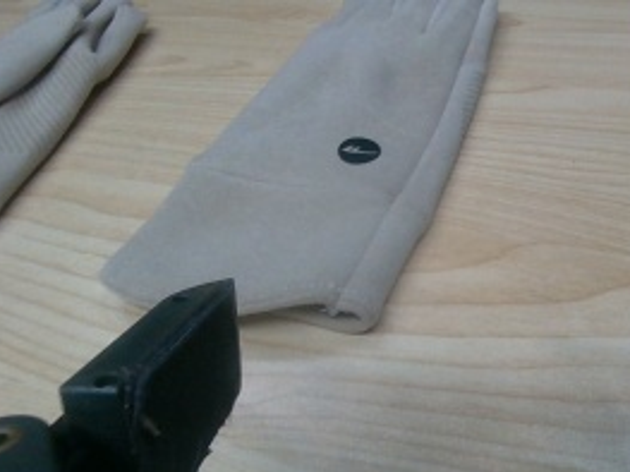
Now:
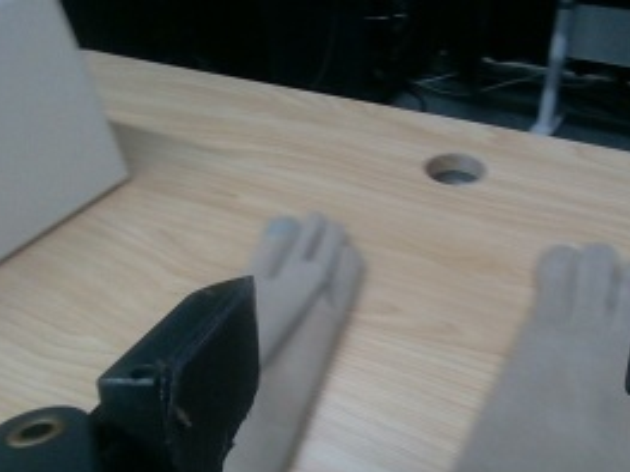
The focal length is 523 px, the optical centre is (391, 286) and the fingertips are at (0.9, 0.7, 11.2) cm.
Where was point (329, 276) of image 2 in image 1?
[89, 21]
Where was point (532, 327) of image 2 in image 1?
[318, 29]
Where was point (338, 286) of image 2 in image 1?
[109, 37]
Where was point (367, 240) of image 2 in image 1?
[163, 13]
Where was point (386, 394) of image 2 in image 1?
[152, 123]
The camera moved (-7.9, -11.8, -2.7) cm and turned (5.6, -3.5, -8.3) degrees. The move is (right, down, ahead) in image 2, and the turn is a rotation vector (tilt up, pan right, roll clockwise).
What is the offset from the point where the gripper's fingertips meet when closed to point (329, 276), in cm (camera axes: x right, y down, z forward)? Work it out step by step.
In image 1: (89, 21)
Lens distortion: small
Corrected for the turn = (89, 21) rotated by (-5.6, 3.5, 8.3) degrees = (177, 54)
Parallax in y = 54 − 276 = -222 px
Pixels from centre = 54 − 286 = -232 px
Depth = (focal length × move down − pixels from centre × move ahead) / parallax = (523 × (-11.8) − (-232) × (-2.7)) / (-222) = (-6171.4 − 626.4) / (-222) = -6797.8 / (-222) = 30.6 cm
Right of the camera = (x − centre x) × depth / focal length = (329 − 391) × 30.6 / 523 = -3.6 cm
Down from the camera = (y − centre y) × depth / focal length = (276 − 286) × 30.6 / 523 = -0.6 cm
From the fingertips = (right, down, depth) − fingertips = (-3.6, -0.6, 30.6) − (0.9, 0.7, 11.2) = (-4.5, -1.3, 19.4) cm
If I closed now, would that point be between the fingertips? no
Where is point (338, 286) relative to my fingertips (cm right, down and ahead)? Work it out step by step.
In image 1: (109, 37)
Lens distortion: small
Corrected for the turn = (109, 37) rotated by (-5.6, 3.5, 8.3) degrees = (192, 70)
Parallax in y = 70 − 286 = -216 px
Pixels from centre = 70 − 286 = -216 px
Depth = (focal length × move down − pixels from centre × move ahead) / parallax = (523 × (-11.8) − (-216) × (-2.7)) / (-216) = (-6171.4 − 583.2) / (-216) = -6754.6 / (-216) = 31.3 cm
Right of the camera = (x − centre x) × depth / focal length = (338 − 391) × 31.3 / 523 = -3.2 cm
Down from the camera = (y − centre y) × depth / focal length = (286 − 286) × 31.3 / 523 = 0.0 cm
From the fingertips = (right, down, depth) − fingertips = (-3.2, 0.0, 31.3) − (0.9, 0.7, 11.2) = (-4.1, -0.7, 20.1) cm
If I closed now, would that point be between the fingertips? no
